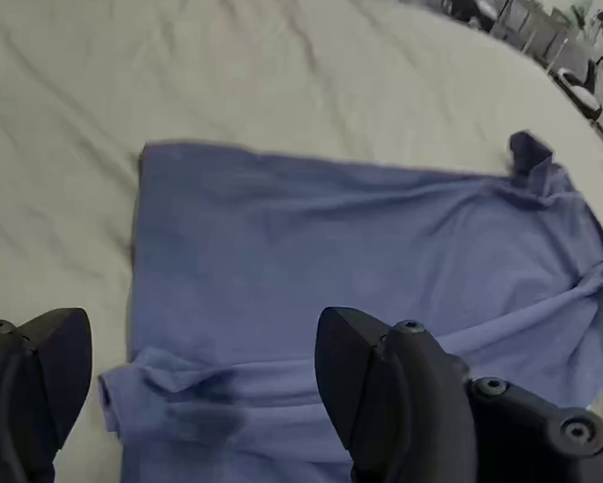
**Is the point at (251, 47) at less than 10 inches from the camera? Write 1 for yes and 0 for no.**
0

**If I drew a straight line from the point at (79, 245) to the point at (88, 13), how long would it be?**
Around 13.7 inches

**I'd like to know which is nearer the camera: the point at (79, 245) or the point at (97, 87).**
The point at (79, 245)

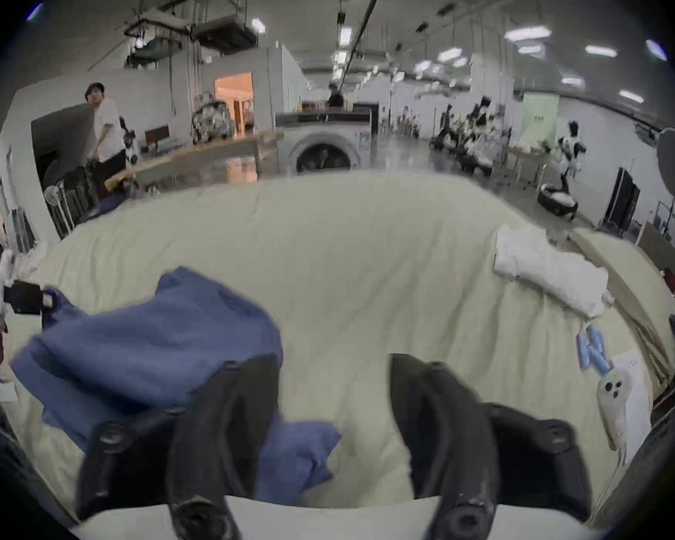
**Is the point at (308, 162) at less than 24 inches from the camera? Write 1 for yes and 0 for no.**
0

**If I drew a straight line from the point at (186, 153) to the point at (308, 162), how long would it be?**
Around 29.5 inches

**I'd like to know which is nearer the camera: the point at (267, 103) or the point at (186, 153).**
The point at (186, 153)

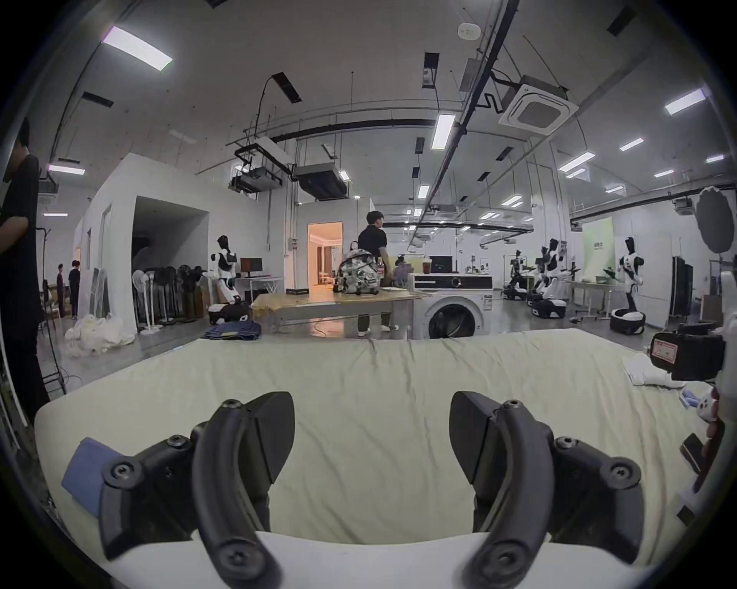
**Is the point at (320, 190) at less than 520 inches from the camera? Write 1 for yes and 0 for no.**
1

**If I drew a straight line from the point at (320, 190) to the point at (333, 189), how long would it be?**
Around 14.1 inches

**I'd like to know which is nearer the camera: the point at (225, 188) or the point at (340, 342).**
The point at (340, 342)

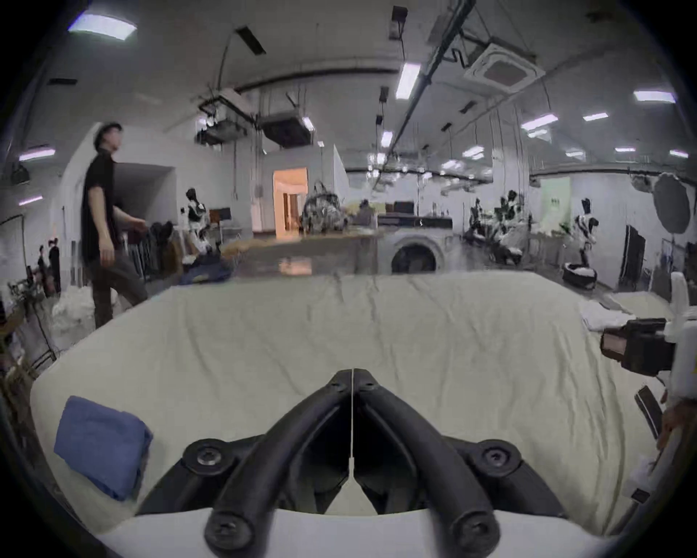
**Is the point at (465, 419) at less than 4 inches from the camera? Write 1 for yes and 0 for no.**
0

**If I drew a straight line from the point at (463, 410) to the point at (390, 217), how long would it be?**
Around 52.1 inches

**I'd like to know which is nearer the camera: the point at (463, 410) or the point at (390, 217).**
The point at (463, 410)

